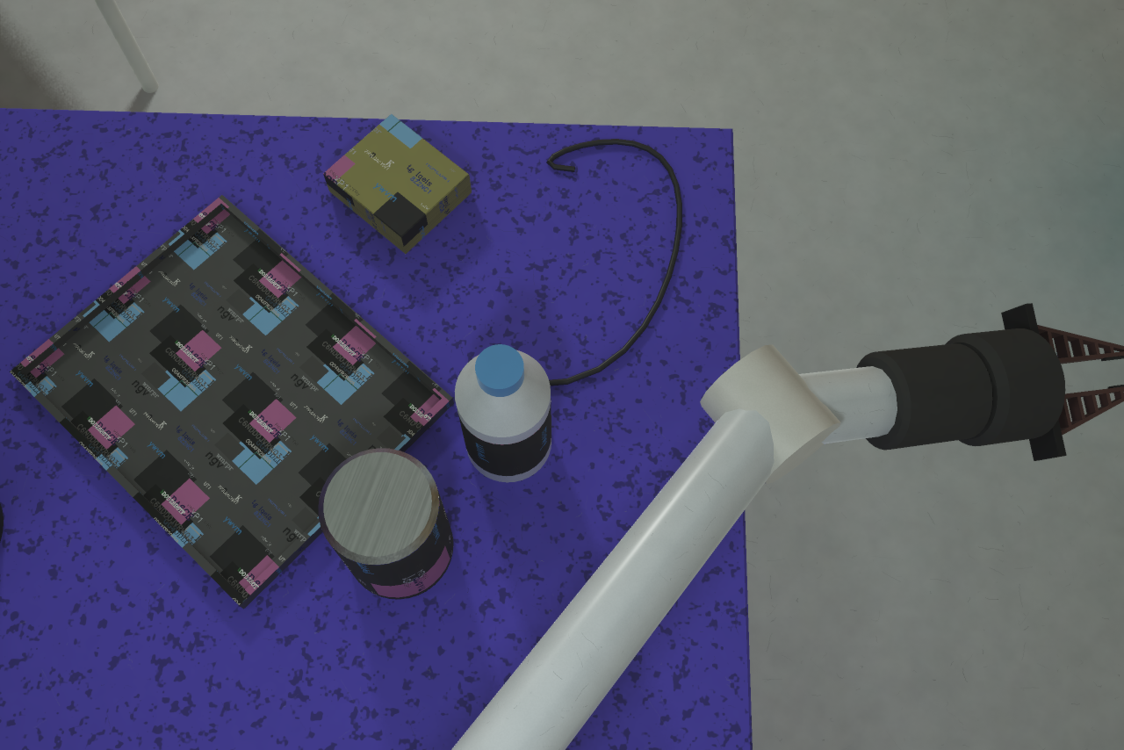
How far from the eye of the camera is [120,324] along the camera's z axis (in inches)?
33.47

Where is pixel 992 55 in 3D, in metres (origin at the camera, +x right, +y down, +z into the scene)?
(0.775, -0.575, 2.026)

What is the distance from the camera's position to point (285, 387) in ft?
2.725

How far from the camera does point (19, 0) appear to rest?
2070 millimetres

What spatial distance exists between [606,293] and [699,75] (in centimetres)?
125.5

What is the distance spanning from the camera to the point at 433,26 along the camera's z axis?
204.9 cm

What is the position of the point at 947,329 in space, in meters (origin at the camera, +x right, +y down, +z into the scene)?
(0.621, -0.073, 1.815)

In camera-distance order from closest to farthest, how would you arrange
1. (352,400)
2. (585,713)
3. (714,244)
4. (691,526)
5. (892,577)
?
(585,713) < (691,526) < (352,400) < (714,244) < (892,577)

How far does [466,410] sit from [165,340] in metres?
0.273

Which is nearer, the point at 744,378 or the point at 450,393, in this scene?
the point at 744,378

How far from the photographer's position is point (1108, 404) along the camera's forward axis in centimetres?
70.0

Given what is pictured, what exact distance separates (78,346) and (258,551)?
218mm

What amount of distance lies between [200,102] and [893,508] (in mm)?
1356

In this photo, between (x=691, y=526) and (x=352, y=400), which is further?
(x=352, y=400)

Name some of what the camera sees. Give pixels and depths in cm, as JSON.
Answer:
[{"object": "box", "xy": [398, 183], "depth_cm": 87.1}, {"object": "tray", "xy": [228, 393], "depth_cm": 82.9}]

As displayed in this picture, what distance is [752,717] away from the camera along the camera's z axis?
1582mm

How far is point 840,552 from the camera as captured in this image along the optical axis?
1673 mm

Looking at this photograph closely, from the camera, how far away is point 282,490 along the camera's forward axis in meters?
0.800
